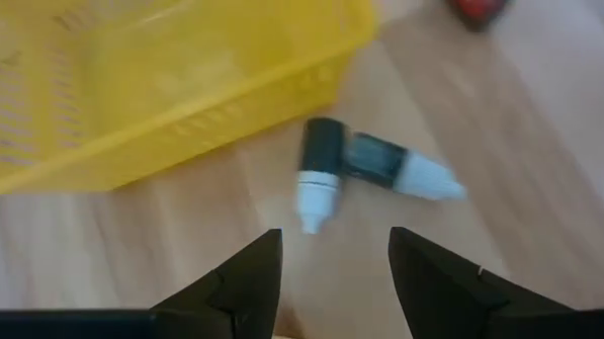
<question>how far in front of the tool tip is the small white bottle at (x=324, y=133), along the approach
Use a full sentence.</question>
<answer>The gripper's remaining advance to be level with the small white bottle at (x=324, y=133) is 42 mm.</answer>
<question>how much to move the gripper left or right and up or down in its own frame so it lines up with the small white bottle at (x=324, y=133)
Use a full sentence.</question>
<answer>In gripper coordinates, pointing the fingers straight at the small white bottle at (x=324, y=133) calls for a shift of 4 mm left and 29 mm up.</answer>
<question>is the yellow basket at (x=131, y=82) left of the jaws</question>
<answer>Yes</answer>
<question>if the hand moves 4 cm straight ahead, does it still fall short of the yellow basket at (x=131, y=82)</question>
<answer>Yes</answer>
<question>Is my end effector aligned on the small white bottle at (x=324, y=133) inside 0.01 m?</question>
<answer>No</answer>
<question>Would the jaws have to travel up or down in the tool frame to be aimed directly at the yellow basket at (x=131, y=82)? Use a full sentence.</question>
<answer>In the tool frame, the vertical direction toward the yellow basket at (x=131, y=82) is up.</answer>
